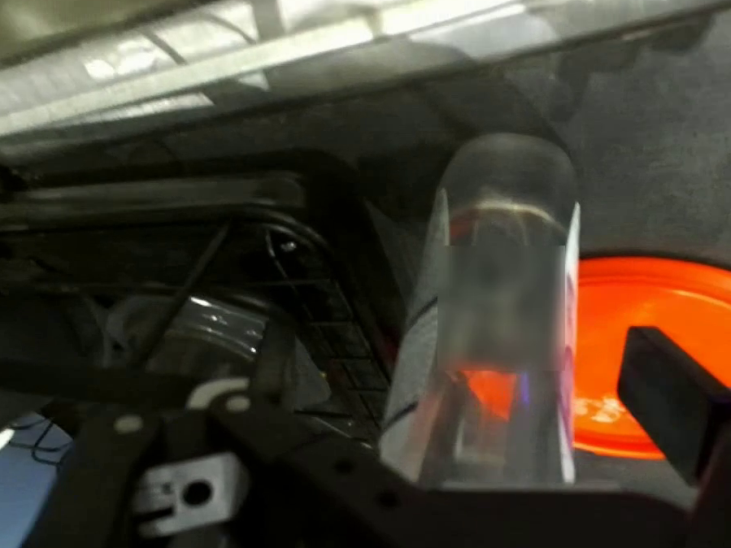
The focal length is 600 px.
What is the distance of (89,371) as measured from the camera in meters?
0.16

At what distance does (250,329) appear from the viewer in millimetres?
227

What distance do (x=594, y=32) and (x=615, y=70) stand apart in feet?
0.06

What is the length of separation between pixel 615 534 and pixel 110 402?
12.0cm

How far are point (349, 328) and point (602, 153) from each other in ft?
0.38

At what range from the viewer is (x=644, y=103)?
199mm

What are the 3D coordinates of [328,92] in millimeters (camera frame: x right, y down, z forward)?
(-14, -67, 220)

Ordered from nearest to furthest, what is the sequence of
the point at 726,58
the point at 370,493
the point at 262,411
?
the point at 370,493
the point at 262,411
the point at 726,58

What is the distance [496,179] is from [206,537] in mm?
165

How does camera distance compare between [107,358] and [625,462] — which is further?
[625,462]

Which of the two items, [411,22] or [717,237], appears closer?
[411,22]

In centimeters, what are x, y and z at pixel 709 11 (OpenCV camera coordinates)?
(9.8, -7.5, 17.3)

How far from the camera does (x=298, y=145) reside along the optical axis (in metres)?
0.25

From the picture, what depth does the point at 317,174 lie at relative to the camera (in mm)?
236

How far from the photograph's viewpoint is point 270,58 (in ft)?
0.70

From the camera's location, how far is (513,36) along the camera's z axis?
0.603ft

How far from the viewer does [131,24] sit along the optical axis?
218mm
